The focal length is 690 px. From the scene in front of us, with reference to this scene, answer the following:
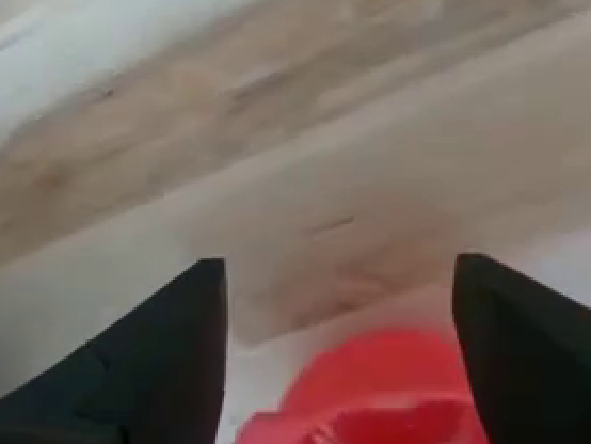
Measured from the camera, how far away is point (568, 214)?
0.139m

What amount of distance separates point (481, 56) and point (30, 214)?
0.331ft

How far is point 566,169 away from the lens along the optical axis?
135 millimetres

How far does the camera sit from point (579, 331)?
7.9cm

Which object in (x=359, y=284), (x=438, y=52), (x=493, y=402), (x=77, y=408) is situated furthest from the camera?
(x=359, y=284)

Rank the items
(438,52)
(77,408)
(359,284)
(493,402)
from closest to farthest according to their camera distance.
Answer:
(77,408), (493,402), (438,52), (359,284)

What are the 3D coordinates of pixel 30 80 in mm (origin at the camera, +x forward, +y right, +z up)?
(138, -54, 29)

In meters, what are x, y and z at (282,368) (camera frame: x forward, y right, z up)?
(0.163, -0.003, -0.033)

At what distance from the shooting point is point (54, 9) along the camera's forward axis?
0.131m

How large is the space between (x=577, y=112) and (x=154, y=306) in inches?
3.48

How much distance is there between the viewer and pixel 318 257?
149mm

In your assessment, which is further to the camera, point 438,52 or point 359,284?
point 359,284

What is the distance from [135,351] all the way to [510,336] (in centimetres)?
4.5

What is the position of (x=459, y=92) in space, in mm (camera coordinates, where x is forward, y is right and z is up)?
(130, 31, 25)

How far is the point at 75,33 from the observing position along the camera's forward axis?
0.436ft

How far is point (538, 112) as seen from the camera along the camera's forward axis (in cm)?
13.0

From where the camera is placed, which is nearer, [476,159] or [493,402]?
[493,402]

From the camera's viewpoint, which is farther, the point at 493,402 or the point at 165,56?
the point at 165,56

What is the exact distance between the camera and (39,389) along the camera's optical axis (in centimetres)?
6.5

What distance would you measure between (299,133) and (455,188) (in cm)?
3.3

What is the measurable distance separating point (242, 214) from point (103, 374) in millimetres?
81

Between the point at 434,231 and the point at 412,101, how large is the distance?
28 mm

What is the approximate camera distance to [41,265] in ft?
0.517
